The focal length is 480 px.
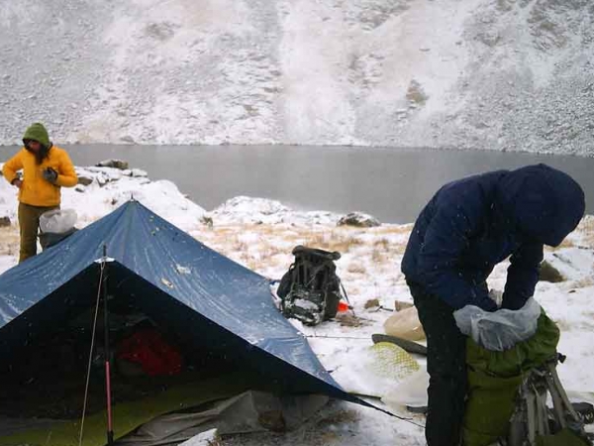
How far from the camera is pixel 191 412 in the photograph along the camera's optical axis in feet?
9.86

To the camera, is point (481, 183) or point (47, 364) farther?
point (47, 364)

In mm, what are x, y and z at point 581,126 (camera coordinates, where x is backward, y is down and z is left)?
(-42065, -8088, -23700)

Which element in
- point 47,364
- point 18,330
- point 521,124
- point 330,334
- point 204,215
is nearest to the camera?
point 18,330

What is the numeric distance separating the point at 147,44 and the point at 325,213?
46406 millimetres

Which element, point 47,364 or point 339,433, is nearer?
point 339,433

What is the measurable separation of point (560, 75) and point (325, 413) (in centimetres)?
5244

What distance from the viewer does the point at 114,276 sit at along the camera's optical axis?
284 cm

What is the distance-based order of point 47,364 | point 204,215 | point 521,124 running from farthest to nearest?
1. point 521,124
2. point 204,215
3. point 47,364

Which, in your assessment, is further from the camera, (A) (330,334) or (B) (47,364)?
(A) (330,334)

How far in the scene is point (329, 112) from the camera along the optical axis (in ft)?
165

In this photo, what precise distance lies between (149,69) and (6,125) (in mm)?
16002

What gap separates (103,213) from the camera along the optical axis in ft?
40.0

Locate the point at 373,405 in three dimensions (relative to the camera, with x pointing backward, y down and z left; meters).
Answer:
(-2.94, 1.11, -0.46)

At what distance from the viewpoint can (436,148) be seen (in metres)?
45.3

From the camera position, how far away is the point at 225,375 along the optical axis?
135 inches

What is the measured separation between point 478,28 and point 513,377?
194ft

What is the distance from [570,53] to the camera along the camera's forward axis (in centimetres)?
4872

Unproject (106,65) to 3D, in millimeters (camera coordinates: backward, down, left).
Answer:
(-51863, -17604, 21403)

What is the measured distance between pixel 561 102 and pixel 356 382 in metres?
48.2

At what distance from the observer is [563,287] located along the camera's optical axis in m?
5.31

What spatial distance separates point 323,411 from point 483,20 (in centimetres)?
5988

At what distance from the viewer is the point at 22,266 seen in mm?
3692
